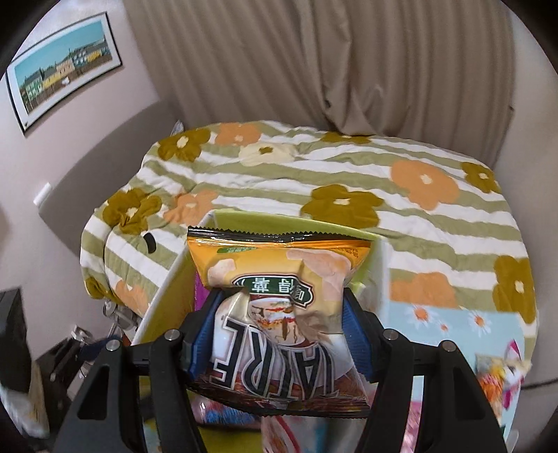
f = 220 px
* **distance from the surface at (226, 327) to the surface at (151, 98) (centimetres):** 159.9
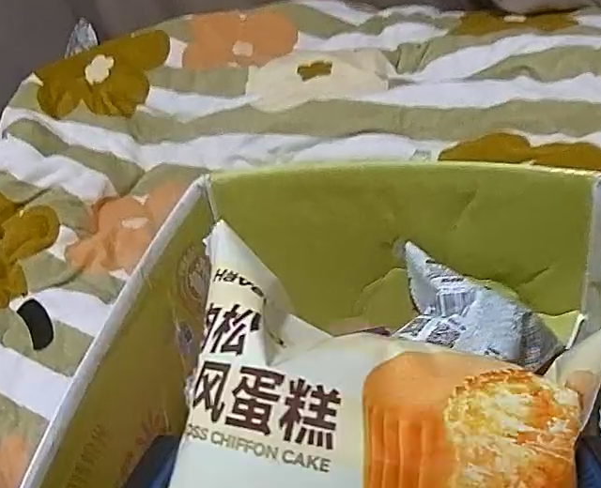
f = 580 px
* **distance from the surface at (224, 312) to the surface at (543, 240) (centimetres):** 24.1
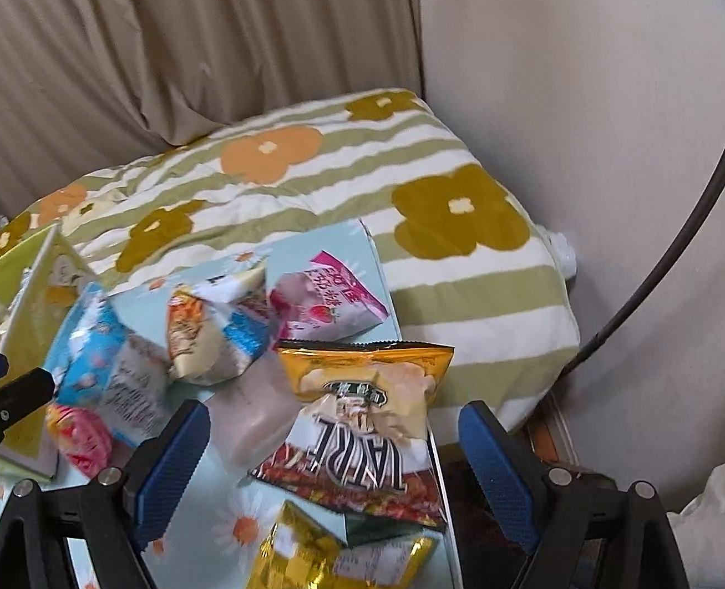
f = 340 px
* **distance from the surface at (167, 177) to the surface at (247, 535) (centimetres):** 101.6
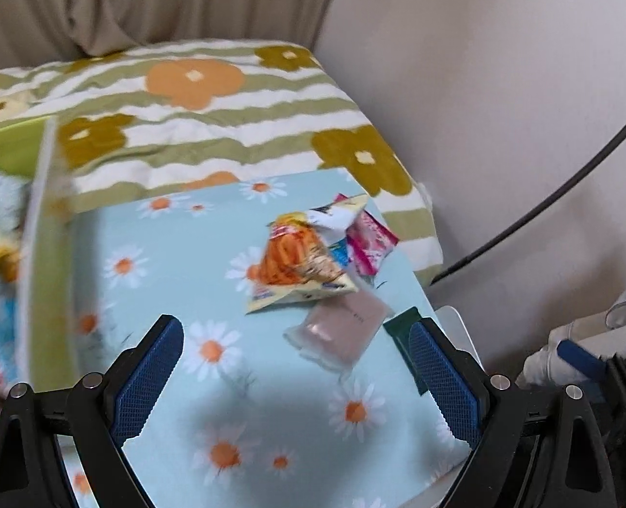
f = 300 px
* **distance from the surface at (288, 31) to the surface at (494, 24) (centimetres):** 94.0
